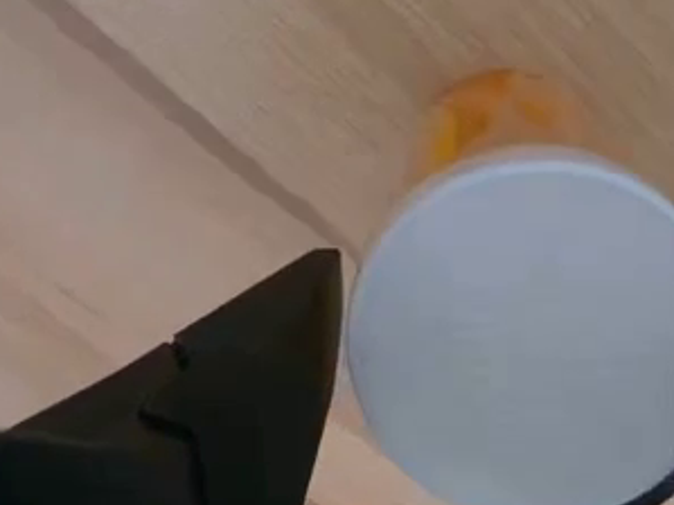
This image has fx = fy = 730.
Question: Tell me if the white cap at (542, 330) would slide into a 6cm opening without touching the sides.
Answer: Yes

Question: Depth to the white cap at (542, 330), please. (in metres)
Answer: That's 0.079m.

